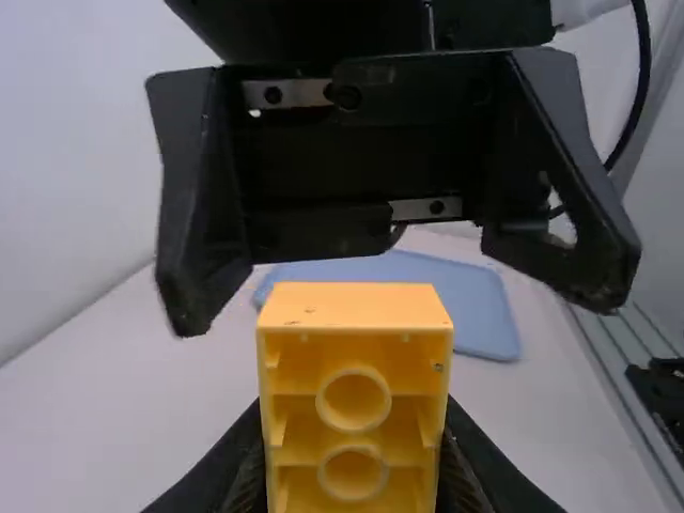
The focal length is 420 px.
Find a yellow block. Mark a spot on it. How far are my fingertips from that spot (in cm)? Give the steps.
Where the fingertips would meet: at (353, 412), depth ≈ 9.5 cm
Yellow block: at (356, 306), depth ≈ 8.1 cm
Forward = object depth - fingertip depth = 8.1 - 9.5 = -1.4 cm
Right of the fingertips ≈ 0.1 cm
Down from the fingertips ≈ -2.6 cm
Total distance = sqrt(forward^2 + right^2 + down^2) = sqrt((-1.4)^2 + 0.1^2 + (-2.6)^2) = 3.0 cm
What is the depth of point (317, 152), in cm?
13.8
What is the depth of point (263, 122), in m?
0.13
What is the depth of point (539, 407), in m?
0.49
